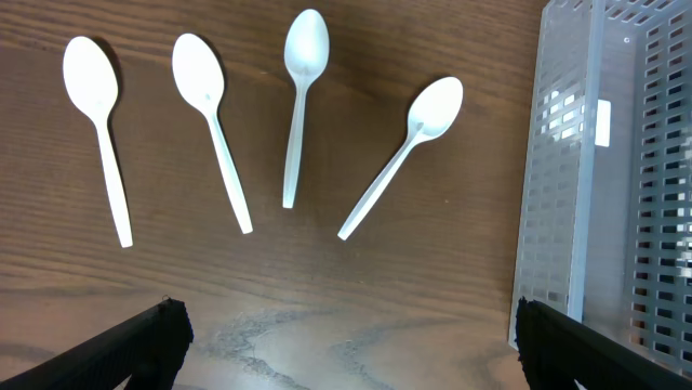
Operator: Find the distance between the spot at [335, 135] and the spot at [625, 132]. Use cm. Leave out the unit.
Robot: 27.4
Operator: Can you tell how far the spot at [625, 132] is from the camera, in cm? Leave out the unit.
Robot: 32.8
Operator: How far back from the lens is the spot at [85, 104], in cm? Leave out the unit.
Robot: 27.9
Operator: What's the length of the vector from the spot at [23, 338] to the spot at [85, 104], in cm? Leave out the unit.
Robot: 18.4
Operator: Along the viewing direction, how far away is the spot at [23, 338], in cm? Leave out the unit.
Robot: 26.1
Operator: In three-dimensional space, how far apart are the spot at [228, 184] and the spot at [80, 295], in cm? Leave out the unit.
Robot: 14.0
